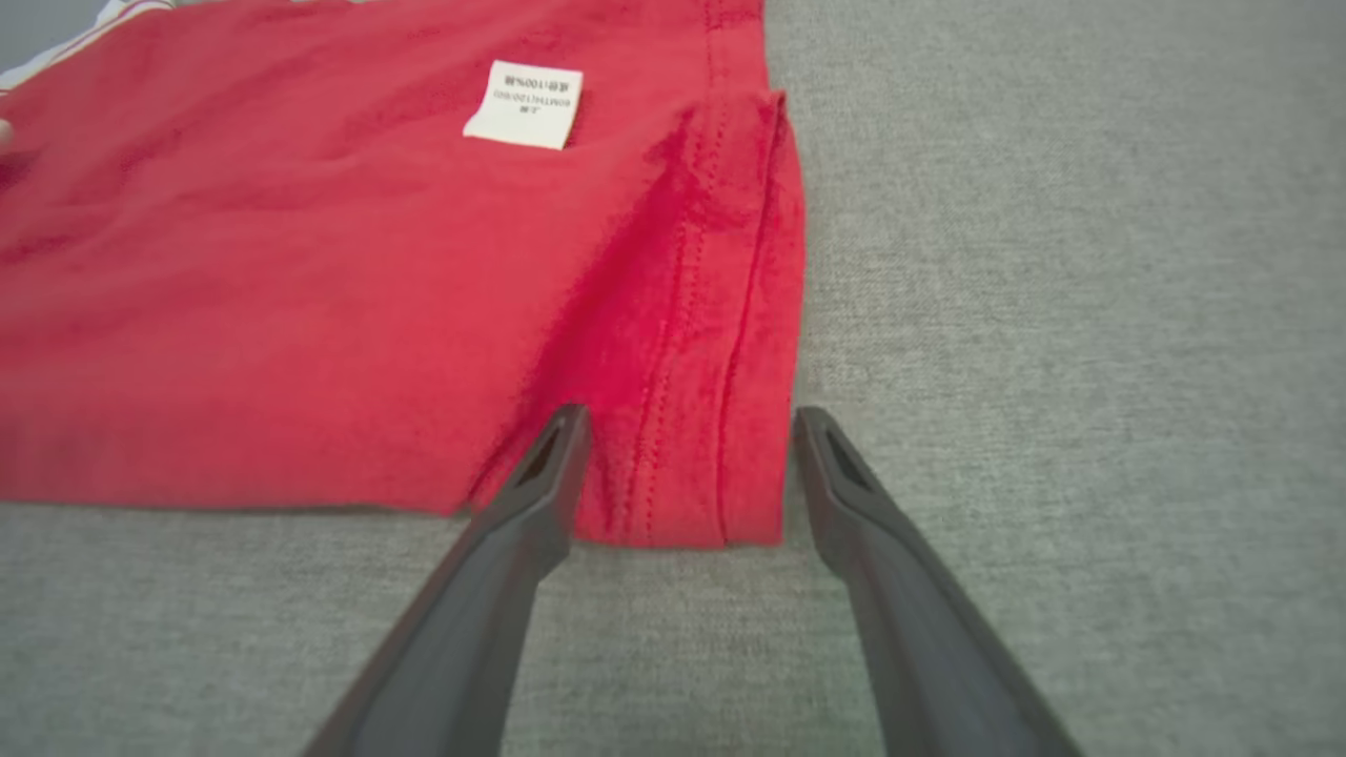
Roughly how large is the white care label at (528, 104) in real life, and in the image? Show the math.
Actual span ≈ 2.7 cm
Endpoints: (484, 99), (575, 111)
Span in the image = √((575 − 484)² + (111 − 99)²) = 92 px
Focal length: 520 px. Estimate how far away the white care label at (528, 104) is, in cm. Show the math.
Distance from the camera = focal length × actual span / span in the image = 520 × 2.7 / 92 = 15.3 cm
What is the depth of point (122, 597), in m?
0.105
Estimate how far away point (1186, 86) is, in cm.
14.7
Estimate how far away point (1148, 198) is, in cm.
12.7
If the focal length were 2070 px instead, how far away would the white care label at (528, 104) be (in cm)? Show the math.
Distance from the camera = focal length × actual span / span in the image = 2070 × 2.7 / 92 = 60.8 cm
